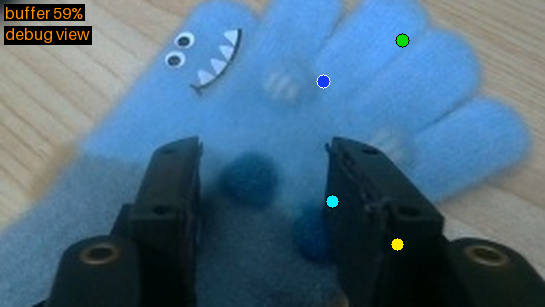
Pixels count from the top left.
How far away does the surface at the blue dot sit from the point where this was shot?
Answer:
13.3 cm
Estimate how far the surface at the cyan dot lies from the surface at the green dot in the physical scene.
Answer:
6.2 cm
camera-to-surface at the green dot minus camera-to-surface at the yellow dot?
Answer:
6.4 cm
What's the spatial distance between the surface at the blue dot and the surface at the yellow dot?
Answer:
6.9 cm
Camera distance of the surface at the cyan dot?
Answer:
9.8 cm
